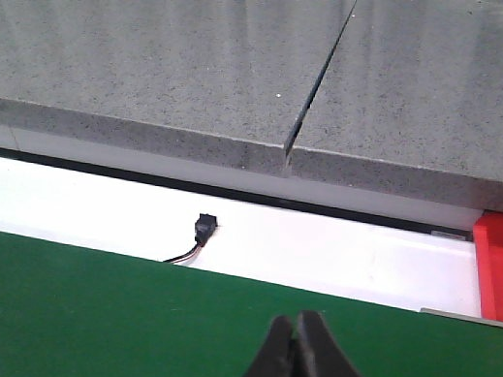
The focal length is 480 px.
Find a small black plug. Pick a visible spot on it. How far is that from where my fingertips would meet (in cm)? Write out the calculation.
Where the fingertips would meet: at (303, 352), depth: about 11.7 cm
Small black plug: at (207, 222), depth: about 53.7 cm
Ahead = object depth - fingertip depth = 53.7 - 11.7 = 42.0 cm
Right of the fingertips: about -9.7 cm
Down from the fingertips: about -3.1 cm
Distance = sqrt(ahead^2 + right^2 + down^2) = sqrt(42.0^2 + (-9.7)^2 + (-3.1)^2) = 43.2 cm
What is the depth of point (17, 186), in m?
0.590
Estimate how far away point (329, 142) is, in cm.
51.8
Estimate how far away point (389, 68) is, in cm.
66.3
